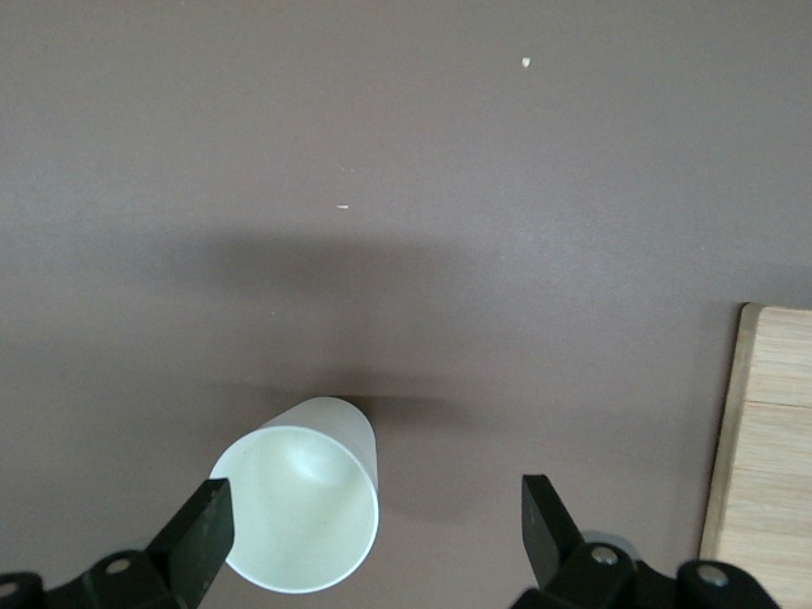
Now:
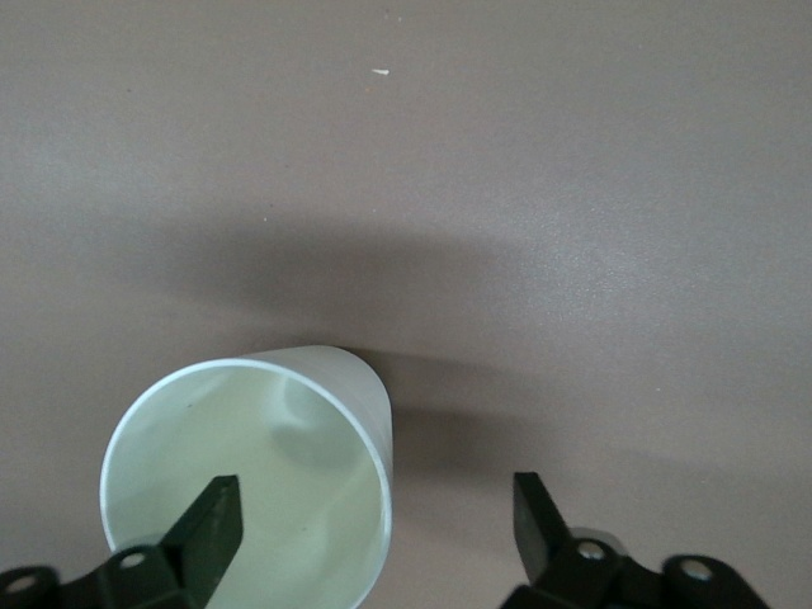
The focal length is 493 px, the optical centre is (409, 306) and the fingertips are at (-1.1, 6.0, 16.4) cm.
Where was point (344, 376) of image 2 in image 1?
[341, 420]
